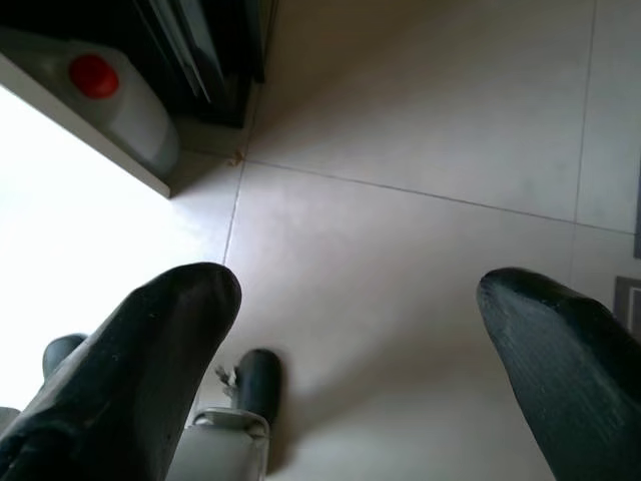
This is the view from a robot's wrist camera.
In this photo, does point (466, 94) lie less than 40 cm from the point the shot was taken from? No.
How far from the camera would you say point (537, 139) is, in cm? ~74.9 cm.
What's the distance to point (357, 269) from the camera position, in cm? ~65.2 cm.
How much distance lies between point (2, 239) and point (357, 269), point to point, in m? ~0.555 m.
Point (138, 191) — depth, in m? ~0.642 m.
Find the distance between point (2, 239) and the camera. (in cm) ~62.6 cm.
